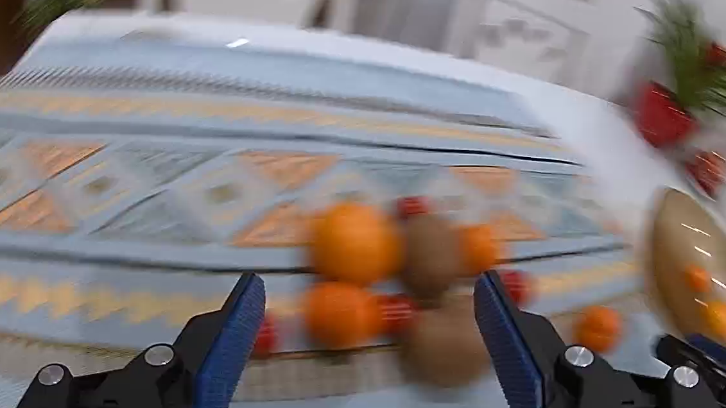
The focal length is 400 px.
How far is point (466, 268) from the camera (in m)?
0.26
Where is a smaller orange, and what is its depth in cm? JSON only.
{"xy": [599, 328], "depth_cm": 26.0}
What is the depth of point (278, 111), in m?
0.36
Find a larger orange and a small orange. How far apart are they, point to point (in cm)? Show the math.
Larger orange: at (354, 244), depth: about 23.3 cm
Small orange: at (343, 314), depth: about 20.9 cm
Difference across the image: about 3.6 cm
Depth difference = 23.3 - 20.9 = 2.4 cm
Straight-line distance = sqrt(difference across the image^2 + depth difference^2) = sqrt(3.6^2 + 2.4^2) = 4.3 cm
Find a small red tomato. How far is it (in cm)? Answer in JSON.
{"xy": [268, 340], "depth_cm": 20.7}
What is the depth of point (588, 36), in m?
0.78
